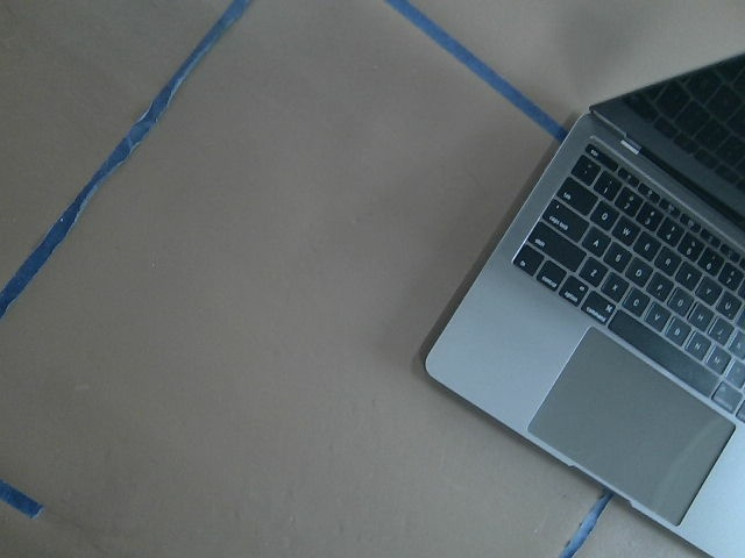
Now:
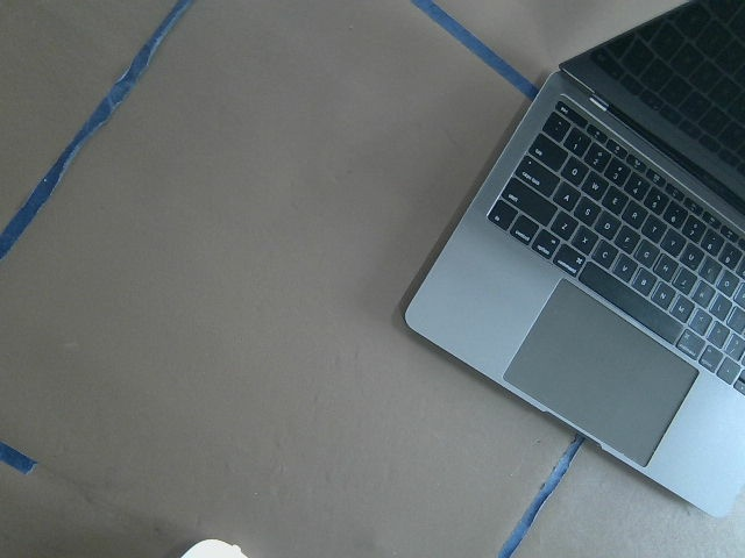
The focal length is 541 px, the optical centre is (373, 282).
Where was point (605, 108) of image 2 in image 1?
[638, 151]
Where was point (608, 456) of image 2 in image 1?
[638, 513]
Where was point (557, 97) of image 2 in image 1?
[586, 139]
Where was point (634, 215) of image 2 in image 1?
[668, 262]
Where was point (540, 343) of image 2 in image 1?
[567, 394]
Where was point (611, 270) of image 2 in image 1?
[643, 318]
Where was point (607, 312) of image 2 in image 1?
[637, 362]
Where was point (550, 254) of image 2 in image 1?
[578, 301]
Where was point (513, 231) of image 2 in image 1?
[540, 277]
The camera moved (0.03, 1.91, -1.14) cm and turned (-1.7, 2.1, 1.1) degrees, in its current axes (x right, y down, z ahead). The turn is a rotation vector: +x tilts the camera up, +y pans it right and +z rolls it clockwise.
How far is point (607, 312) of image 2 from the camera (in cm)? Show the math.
Same point in image 1: (637, 362)
Lens distortion: small
Corrected for the turn = (637, 362) rotated by (1.7, -2.1, -1.1) degrees = (613, 340)
Disparity in y = 340 − 312 = 28 px
Pixels from centre = 340 − 282 = 58 px
Depth = (focal length × move down − pixels from centre × move ahead) ÷ disparity = (541 × 1.91 − 58 × (-1.14)) ÷ 28 = (1033.31 − (-66.12)) ÷ 28 = 1099.43 ÷ 28 = 39.3 cm
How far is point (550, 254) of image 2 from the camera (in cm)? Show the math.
Same point in image 1: (578, 301)
Lens distortion: small
Corrected for the turn = (578, 301) rotated by (1.7, -2.1, -1.1) degrees = (556, 281)
Disparity in y = 281 − 254 = 27 px
Pixels from centre = 281 − 282 = -1 px
Depth = (focal length × move down − pixels from centre × move ahead) ÷ disparity = (541 × 1.91 − (-1) × (-1.14)) ÷ 27 = (1033.31 − 1.14) ÷ 27 = 1032.17 ÷ 27 = 38.2 cm
